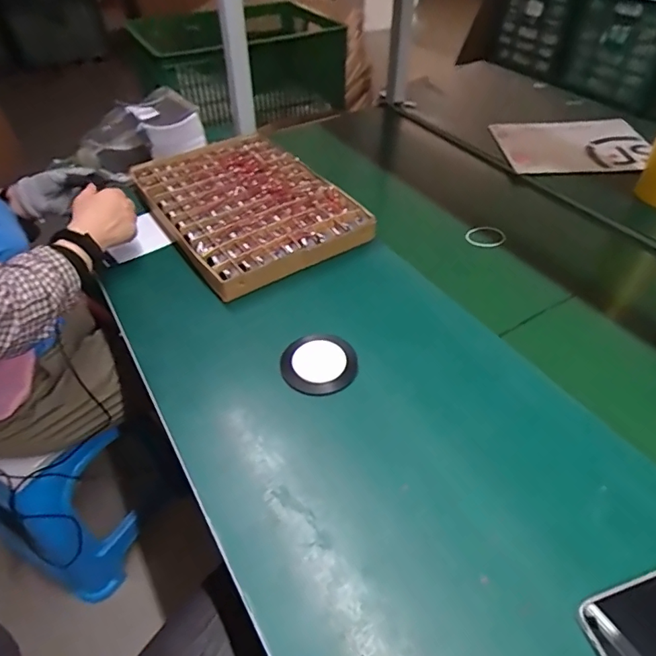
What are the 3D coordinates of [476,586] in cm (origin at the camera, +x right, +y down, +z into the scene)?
(13.8, 24.0, 44.1)

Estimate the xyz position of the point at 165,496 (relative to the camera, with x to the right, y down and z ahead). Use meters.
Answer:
(-0.389, 0.404, 1.138)

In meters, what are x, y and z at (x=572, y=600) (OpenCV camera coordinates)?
(0.220, 0.245, 0.426)

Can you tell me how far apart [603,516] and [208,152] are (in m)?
0.90

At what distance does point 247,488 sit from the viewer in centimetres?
50.9

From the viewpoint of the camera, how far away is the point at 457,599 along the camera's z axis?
1.433 feet

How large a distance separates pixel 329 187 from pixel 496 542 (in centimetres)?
63.3

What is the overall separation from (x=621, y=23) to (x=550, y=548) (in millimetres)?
2490

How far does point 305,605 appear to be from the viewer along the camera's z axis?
0.43 meters

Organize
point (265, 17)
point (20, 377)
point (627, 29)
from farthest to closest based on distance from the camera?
1. point (627, 29)
2. point (265, 17)
3. point (20, 377)

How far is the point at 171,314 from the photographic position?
0.71 meters

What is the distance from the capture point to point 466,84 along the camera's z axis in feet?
4.66

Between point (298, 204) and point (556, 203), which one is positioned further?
point (556, 203)

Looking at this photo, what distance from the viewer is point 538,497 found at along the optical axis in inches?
19.90

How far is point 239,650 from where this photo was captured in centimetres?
51.4

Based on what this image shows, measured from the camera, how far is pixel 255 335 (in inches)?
27.50

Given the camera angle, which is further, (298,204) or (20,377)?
(298,204)

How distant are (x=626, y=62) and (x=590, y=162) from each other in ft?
5.13

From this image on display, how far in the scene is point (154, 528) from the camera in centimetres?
114.5

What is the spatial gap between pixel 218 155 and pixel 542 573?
0.88m

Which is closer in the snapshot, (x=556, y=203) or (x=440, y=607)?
(x=440, y=607)

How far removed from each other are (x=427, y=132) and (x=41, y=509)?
124.4 cm

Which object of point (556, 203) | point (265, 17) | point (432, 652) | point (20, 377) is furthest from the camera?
point (265, 17)
